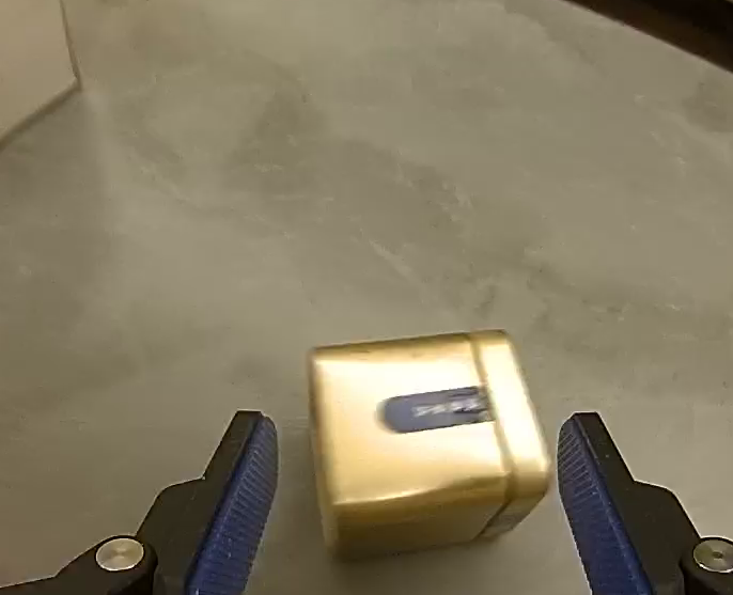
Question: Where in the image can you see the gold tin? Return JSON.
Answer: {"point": [429, 444]}

